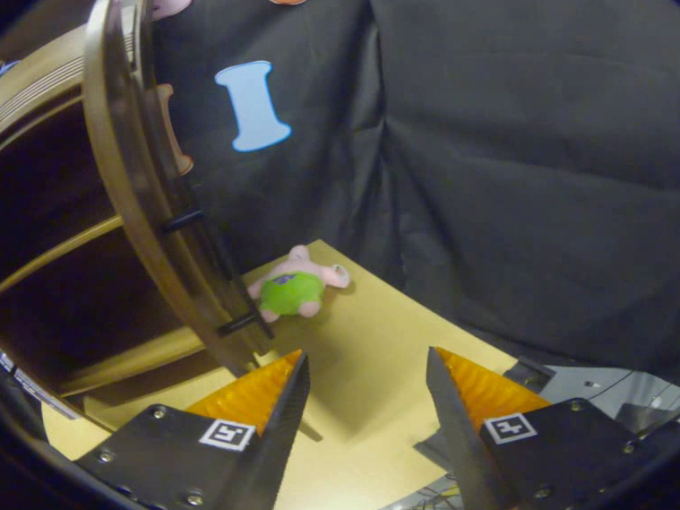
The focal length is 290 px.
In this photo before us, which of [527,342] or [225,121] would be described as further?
[527,342]

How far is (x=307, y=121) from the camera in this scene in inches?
28.08

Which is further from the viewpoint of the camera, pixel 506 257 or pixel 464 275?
pixel 464 275

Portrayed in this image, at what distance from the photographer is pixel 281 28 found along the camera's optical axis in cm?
57.0

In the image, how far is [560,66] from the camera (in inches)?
13.05

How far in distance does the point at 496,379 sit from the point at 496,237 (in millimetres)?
693

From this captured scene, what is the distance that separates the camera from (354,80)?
744 mm

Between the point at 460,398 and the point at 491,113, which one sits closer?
the point at 460,398

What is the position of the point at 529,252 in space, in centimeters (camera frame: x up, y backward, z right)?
(0.0, -61.6, 48.2)

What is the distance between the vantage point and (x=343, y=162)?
817 millimetres

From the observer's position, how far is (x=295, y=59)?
630 mm

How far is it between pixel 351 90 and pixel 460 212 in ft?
1.77

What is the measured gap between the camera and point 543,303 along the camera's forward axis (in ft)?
2.18

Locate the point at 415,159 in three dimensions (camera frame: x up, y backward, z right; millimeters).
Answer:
(322, -786, 221)

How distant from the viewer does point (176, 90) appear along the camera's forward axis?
0.51 m

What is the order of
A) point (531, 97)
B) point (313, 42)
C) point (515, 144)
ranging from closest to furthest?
point (531, 97), point (515, 144), point (313, 42)

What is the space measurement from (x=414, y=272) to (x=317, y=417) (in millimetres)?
760

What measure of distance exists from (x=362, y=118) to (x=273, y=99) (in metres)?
0.29

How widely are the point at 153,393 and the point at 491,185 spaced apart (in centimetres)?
94.2

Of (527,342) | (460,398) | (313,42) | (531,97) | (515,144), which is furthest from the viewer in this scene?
(527,342)

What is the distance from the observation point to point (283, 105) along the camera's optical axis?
2.182 ft

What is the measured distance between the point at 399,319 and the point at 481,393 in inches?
16.77

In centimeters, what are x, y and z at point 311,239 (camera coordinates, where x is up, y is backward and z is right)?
(5.0, -84.0, -8.5)
